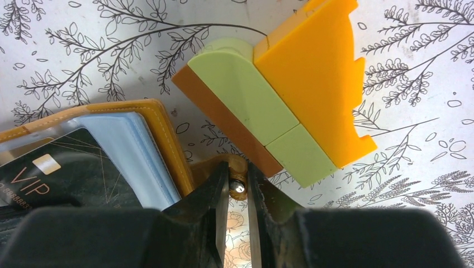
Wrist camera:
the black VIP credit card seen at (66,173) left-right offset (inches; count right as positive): -4.0
